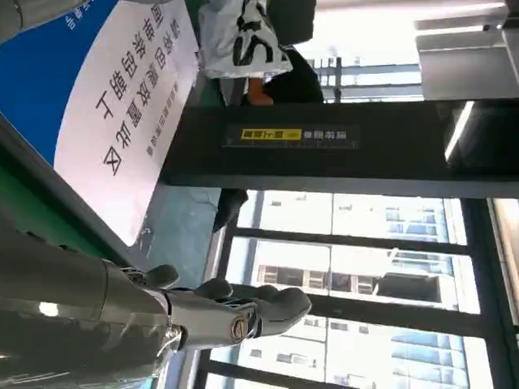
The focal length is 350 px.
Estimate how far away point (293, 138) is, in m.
0.47
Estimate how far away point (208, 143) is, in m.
0.51
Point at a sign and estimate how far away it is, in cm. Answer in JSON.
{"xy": [316, 135], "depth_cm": 46.8}
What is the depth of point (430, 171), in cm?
40.5
